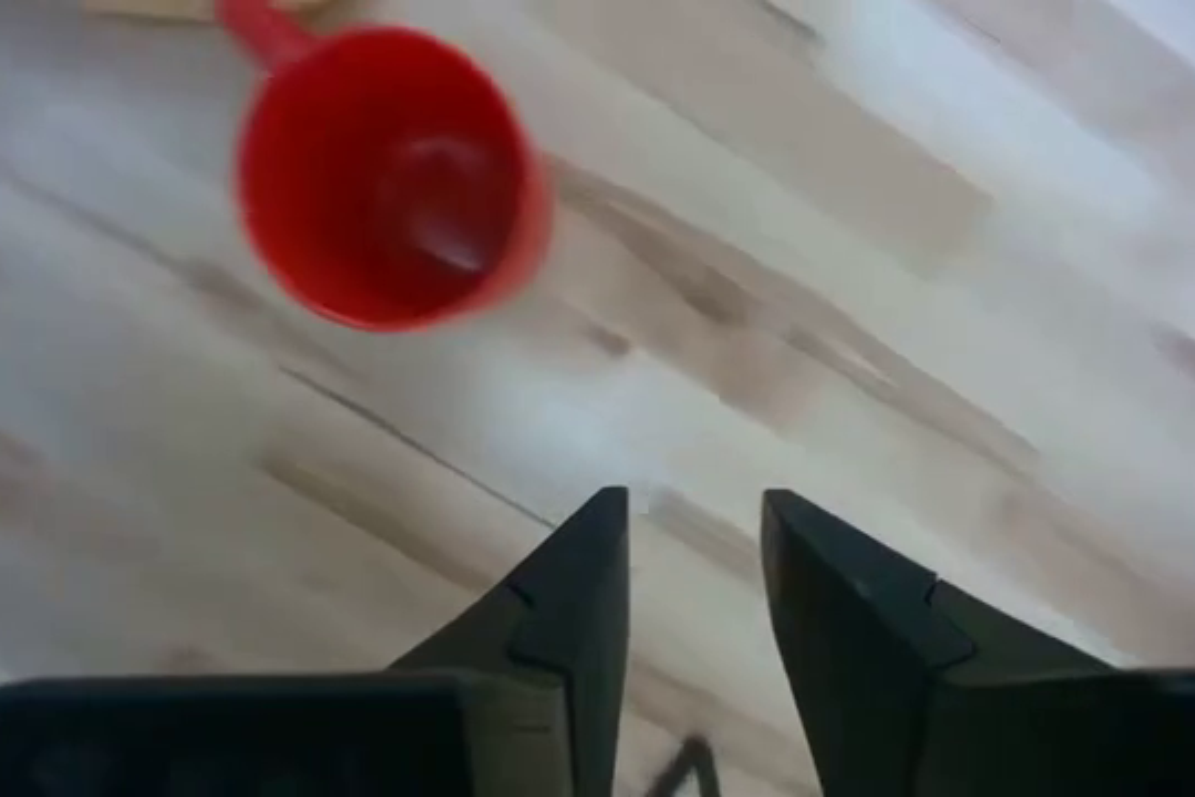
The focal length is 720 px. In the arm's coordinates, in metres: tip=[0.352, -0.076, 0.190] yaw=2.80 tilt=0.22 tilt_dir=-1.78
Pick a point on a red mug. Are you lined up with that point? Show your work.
Red mug: pixel (395, 195)
Going straight down, the gripper lands at: (685, 376)
Error right in the image ≈ -0.118 m
Error up in the image ≈ 0.075 m
Image right, in the arm's axes = (cos(yaw), sin(yaw)) = (cos(2.80), sin(2.80)) = (-0.942, 0.335)
Image up, in the arm's axes = (-sin(yaw), cos(yaw)) = (-0.335, -0.942)
Move = error right × image right + error up × image up = -0.118 × (-0.942, 0.335) + 0.075 × (-0.335, -0.942) = (0.086, -0.110) m
Goal = tip + move = (0.352, -0.076) + (0.086, -0.110) = (0.438, -0.186) m
Distance to move = √(0.086² + (-0.110)²) = 0.140 m
Lined up (within 0.02 m)? 0.140 ≥ 0.02, so no
